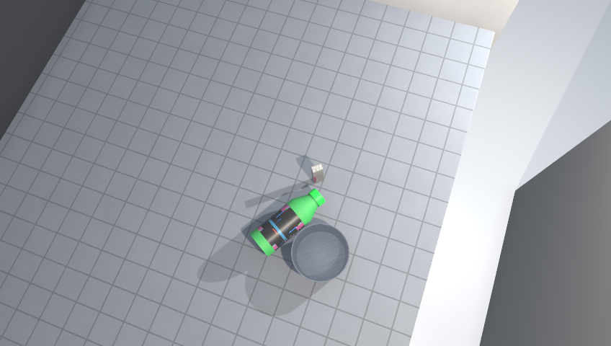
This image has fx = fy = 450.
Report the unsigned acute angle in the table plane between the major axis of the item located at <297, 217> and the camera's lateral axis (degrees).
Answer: 40 deg
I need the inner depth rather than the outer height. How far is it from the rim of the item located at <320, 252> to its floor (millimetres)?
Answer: 36mm
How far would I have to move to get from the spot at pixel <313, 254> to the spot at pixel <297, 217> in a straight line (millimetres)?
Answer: 72mm
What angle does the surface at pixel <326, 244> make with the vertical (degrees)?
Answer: 90 deg
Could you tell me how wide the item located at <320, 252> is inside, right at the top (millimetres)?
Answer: 91mm
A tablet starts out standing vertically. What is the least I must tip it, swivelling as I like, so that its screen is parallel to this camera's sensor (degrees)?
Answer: 71 deg
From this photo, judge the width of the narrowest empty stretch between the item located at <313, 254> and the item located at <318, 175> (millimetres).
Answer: 81mm
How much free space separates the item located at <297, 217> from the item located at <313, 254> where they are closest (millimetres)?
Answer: 7mm
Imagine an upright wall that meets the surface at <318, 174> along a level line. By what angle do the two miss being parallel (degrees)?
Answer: 1 deg
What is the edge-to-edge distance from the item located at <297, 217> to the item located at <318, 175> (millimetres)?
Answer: 16mm
